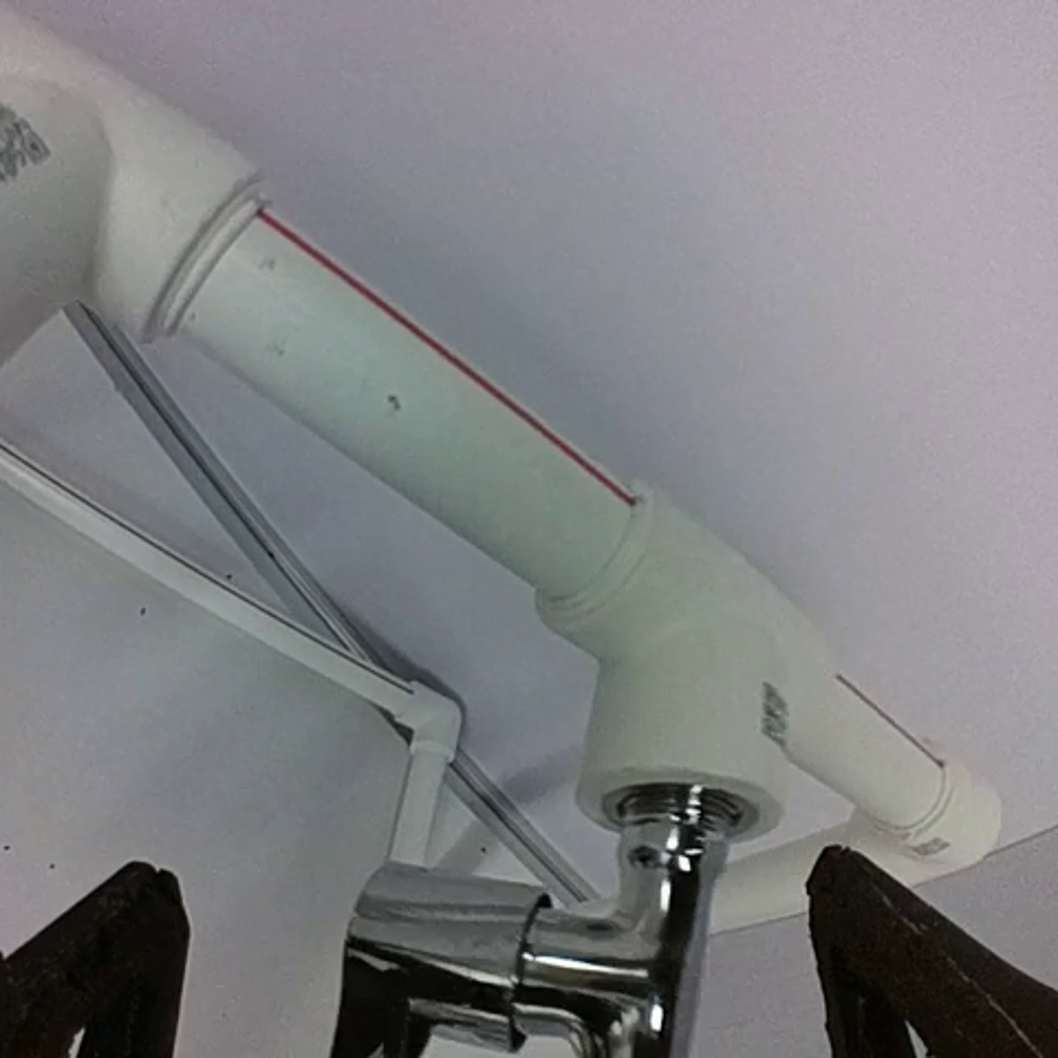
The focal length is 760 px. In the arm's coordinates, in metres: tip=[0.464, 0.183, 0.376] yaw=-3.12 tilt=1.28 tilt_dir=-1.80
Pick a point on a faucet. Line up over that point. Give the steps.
Faucet: at (563, 951)
Spot straight below the gripper: (49, 985)
Offset right in the image ≈ 0.031 m
Offset up in the image ≈ 0.000 m
Image right, in the arm's axes = (cos(yaw), sin(yaw)) = (cos(-3.12), sin(-3.12)) = (-1.000, -0.022)
Image up, in the arm's axes = (-sin(yaw), cos(yaw)) = (0.022, -1.000)
Move = offset right × image right + offset up × image up = 0.031 × (-1.000, -0.022) + 0.000 × (0.022, -1.000) = (-0.031, -0.001) m
New position = tip + move = (0.464, 0.183) + (-0.031, -0.001) = (0.433, 0.182) m
Length of the move = √((-0.031)² + (-0.001)²) = 0.031 m
Lined up to begin with (within 0.02 m)? 0.031 ≥ 0.02, so no
